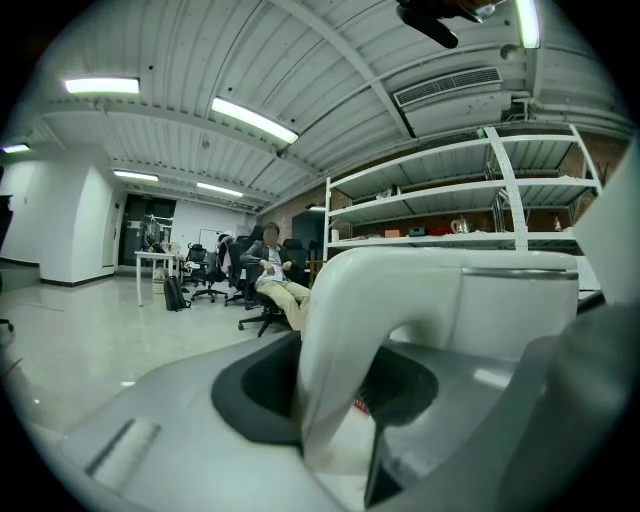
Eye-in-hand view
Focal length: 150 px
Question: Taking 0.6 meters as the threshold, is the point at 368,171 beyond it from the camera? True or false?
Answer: true

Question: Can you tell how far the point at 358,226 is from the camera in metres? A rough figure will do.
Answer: 2.2

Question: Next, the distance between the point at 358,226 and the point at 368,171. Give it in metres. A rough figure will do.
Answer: 0.9

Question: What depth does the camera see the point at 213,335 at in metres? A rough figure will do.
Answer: 1.1

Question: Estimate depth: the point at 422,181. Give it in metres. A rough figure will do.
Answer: 1.5

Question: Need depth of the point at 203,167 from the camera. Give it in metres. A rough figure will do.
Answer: 2.6

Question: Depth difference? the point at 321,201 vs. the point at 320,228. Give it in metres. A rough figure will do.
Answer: 0.6

